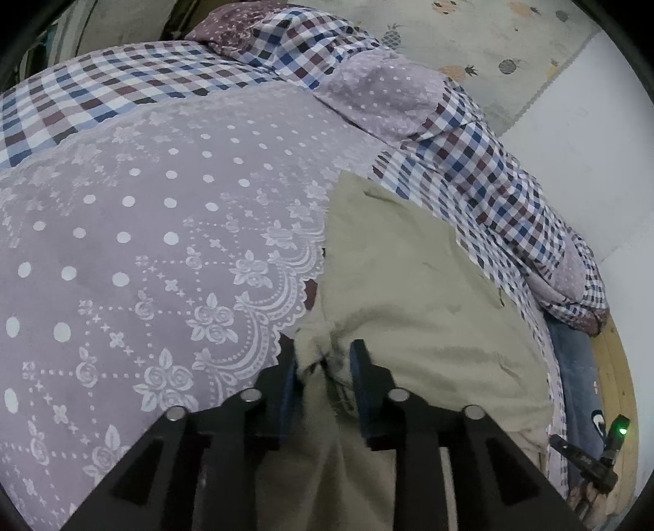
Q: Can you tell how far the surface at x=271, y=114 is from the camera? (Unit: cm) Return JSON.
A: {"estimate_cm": 28.0}
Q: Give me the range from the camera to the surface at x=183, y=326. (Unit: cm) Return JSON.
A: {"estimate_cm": 10.2}
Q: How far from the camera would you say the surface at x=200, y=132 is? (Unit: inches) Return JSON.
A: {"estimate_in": 7.4}
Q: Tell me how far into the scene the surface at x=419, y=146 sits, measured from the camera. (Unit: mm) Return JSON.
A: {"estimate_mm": 489}
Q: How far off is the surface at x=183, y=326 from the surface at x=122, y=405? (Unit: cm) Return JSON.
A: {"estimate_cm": 4.8}
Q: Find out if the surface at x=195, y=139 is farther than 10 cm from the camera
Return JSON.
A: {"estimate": true}
